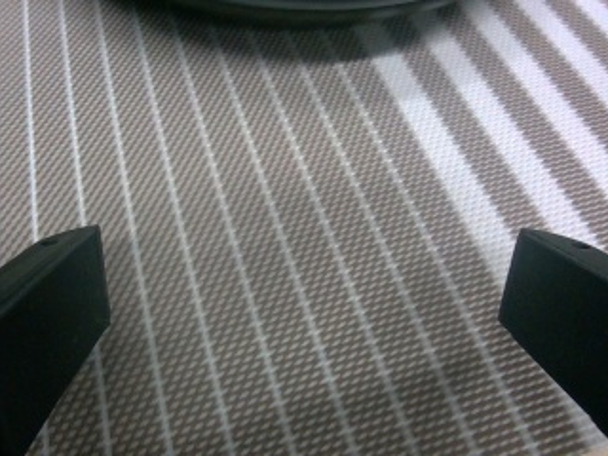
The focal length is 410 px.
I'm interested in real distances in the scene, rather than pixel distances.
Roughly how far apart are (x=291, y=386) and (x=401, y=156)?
2.97 inches

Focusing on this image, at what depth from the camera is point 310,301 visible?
0.107 metres

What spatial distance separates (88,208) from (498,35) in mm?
156

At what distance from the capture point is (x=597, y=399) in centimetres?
7.3

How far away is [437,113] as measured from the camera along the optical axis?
14.0cm

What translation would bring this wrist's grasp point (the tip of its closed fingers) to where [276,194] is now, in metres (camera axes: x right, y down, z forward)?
(-0.007, -0.017, 0.006)

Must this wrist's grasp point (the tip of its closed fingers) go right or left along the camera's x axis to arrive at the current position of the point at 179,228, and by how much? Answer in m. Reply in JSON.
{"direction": "left", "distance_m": 0.034}

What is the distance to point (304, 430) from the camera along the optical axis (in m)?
0.093

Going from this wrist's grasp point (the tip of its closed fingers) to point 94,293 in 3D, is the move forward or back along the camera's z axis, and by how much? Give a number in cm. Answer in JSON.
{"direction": "back", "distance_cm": 3.5}

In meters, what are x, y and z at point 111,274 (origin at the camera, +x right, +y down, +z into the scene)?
(-0.051, 0.012, 0.105)

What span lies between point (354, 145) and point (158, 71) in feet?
0.237

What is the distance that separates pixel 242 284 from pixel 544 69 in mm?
131

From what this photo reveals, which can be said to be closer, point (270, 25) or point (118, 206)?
point (118, 206)

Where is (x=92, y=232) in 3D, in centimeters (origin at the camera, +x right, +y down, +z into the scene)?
(-4.2, 0.1, 7.9)

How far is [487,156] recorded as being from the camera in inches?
5.23

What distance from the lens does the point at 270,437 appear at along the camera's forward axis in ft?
0.301

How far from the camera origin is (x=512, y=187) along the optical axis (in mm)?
129

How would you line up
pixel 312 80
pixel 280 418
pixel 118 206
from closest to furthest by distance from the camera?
pixel 280 418
pixel 118 206
pixel 312 80

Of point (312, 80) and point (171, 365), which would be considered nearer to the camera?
point (171, 365)

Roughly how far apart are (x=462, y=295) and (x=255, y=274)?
0.178 feet

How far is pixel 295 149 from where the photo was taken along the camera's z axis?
0.421 feet

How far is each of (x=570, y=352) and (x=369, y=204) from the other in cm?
6.0

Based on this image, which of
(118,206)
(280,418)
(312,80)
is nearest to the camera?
(280,418)

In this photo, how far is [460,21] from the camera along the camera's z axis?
16.2 cm

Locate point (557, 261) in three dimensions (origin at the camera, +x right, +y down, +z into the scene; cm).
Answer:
(4.5, 0.6, 7.9)

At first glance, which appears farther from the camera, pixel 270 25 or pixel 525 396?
pixel 270 25

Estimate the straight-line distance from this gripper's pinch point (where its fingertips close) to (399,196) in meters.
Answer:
0.035
